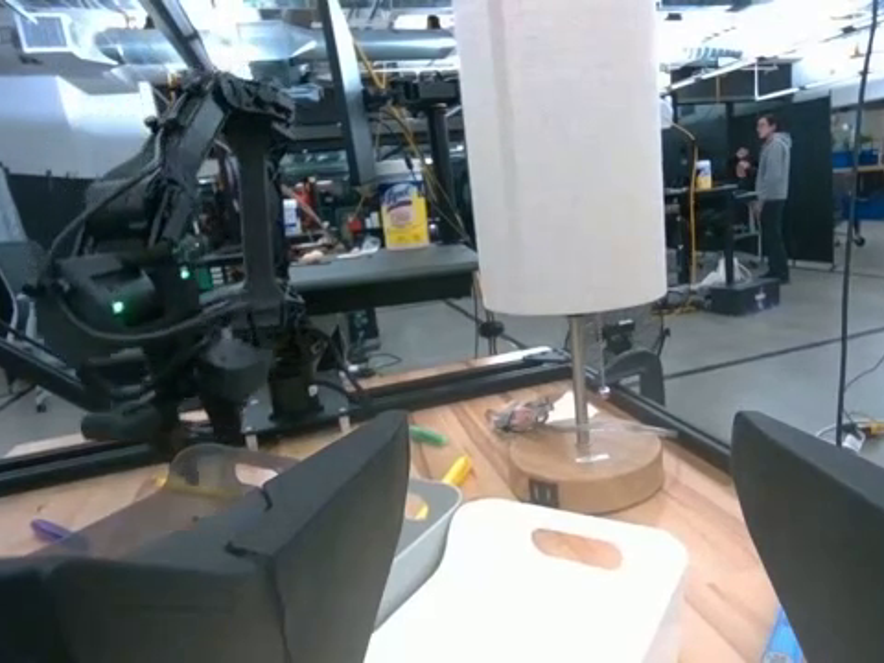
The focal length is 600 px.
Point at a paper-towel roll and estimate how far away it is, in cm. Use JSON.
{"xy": [557, 56], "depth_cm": 38.8}
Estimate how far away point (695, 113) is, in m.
5.024
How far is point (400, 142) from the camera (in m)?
1.443
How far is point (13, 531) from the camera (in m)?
0.559
